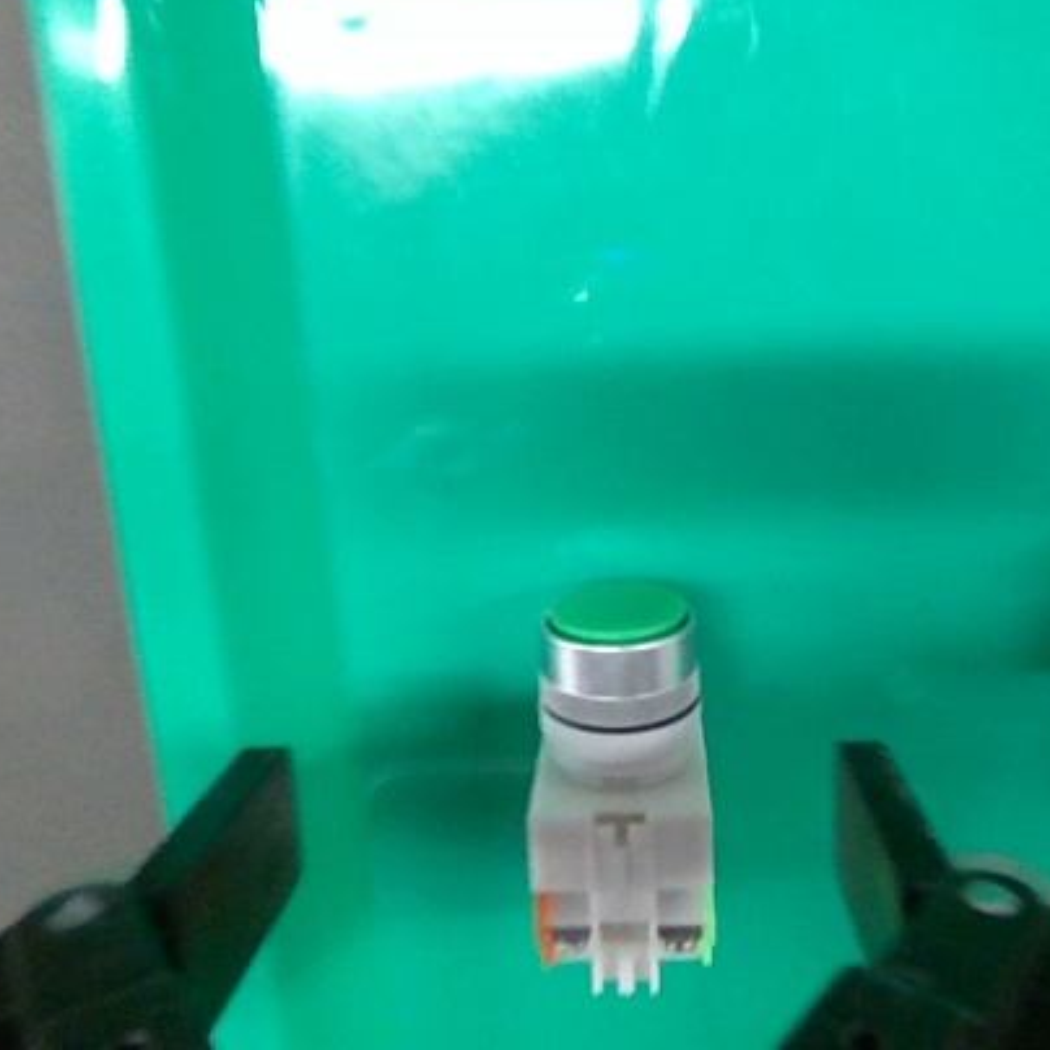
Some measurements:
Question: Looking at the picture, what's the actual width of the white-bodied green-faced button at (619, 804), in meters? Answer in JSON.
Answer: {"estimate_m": 0.030}

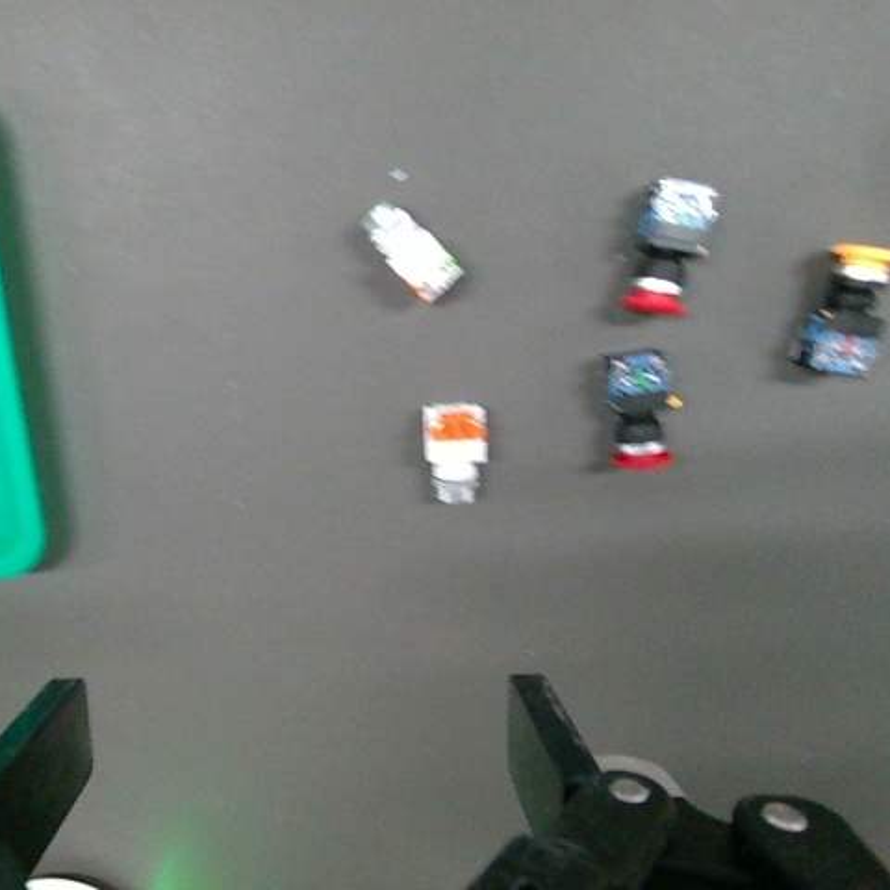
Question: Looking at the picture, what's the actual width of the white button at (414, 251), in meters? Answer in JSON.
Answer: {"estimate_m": 0.032}

